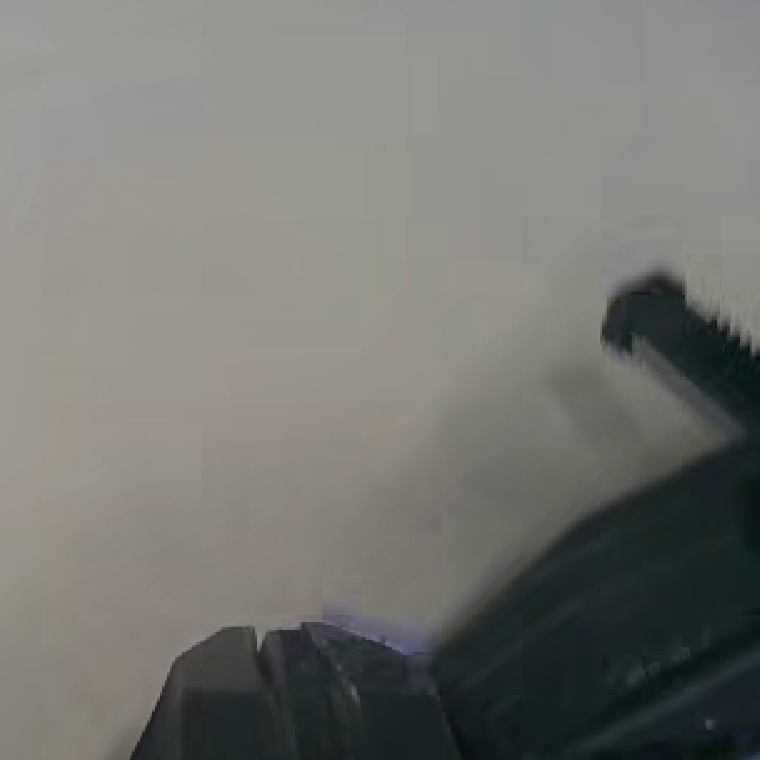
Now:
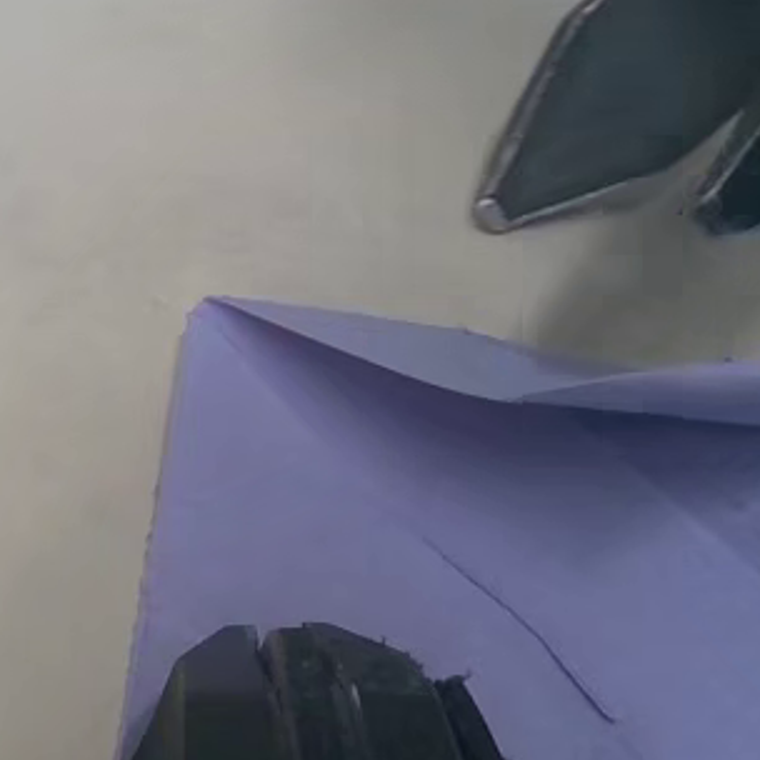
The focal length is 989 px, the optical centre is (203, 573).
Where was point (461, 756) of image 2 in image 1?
on the gripper
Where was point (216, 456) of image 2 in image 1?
hidden
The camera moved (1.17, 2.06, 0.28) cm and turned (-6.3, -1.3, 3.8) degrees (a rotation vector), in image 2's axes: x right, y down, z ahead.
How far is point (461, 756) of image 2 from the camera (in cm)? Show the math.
Same point in image 1: it moves with the camera, so can't triangulate
Depth by eye: about 6.7 cm
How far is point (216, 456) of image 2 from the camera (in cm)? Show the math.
Same point in image 1: hidden, so can't triangulate
Depth by eye: about 11.4 cm
